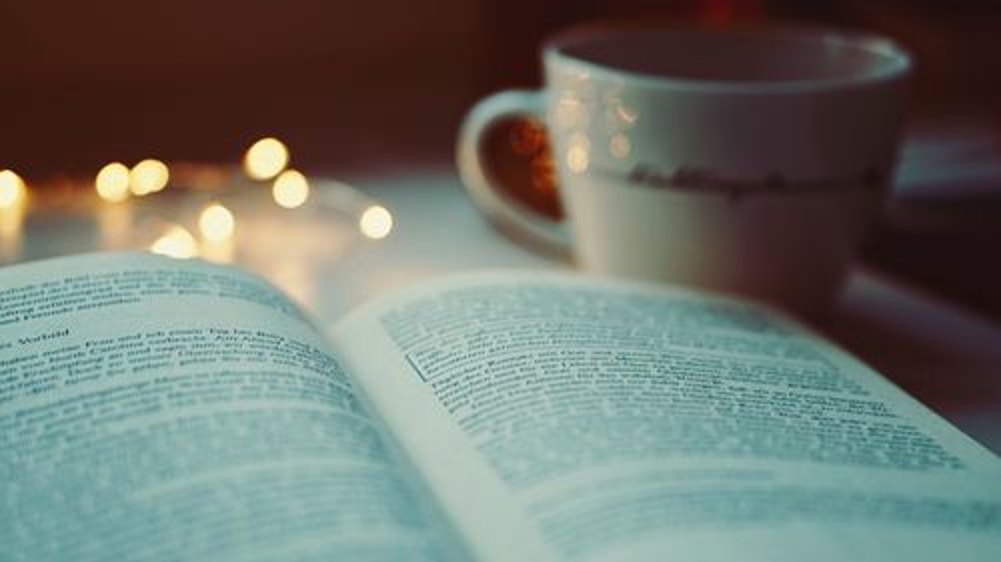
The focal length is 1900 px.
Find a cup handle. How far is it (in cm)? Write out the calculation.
Pixel: (495, 189)
Opposite edges: (483, 101), (529, 243)
Size in pixels = √((529 - 483)² + (243 - 101)²) = 149 px
True size ≈ 4.4 cm
Distance from the camera = focal length · true size / size in pixels = 1900 · 4.4 / 149 = 56.1 cm
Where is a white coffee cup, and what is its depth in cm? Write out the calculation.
Pixel: (707, 155)
Opposite edges: (459, 155), (895, 151)
Size in pixels = √((895 - 459)² + (155 - 151)²) = 436 px
True size ≈ 11.3 cm
Distance from the camera = focal length · true size / size in pixels = 1900 · 11.3 / 436 = 49.2 cm
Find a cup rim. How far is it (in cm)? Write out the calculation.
Pixel: (735, 87)
Opposite edges: (543, 51), (911, 63)
Size in pixels = √((911 - 543)² + (63 - 51)²) = 368 px
True size ≈ 10.0 cm
Distance from the camera = focal length · true size / size in pixels = 1900 · 10.0 / 368 = 51.6 cm
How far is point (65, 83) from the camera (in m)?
0.698
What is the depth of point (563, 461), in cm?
40.1
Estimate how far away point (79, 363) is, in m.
0.421
